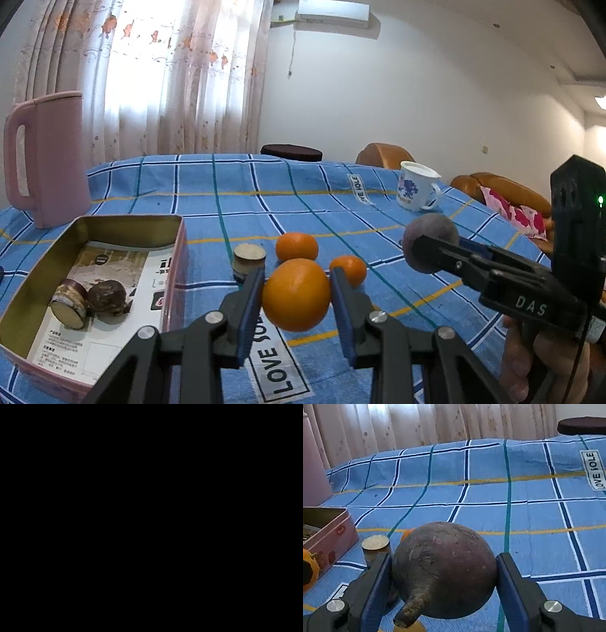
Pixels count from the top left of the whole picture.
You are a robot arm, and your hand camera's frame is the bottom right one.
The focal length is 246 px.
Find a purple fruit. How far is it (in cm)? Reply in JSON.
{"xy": [445, 575], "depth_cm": 9.4}
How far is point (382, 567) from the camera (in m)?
0.10
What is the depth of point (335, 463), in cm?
112.3
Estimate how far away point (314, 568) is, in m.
0.15
